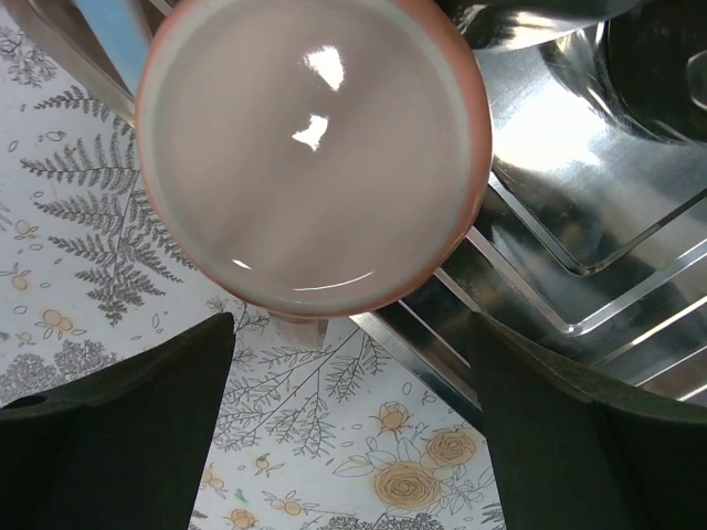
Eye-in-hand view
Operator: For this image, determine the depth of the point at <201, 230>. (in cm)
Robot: about 10.0 cm
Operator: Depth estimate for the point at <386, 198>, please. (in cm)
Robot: about 9.2 cm
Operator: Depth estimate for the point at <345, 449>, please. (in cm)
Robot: about 25.2 cm
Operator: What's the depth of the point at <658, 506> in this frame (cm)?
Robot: about 6.0 cm
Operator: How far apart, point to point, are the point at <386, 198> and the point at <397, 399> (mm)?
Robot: about 165 mm
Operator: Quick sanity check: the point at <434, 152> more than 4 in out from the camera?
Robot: no
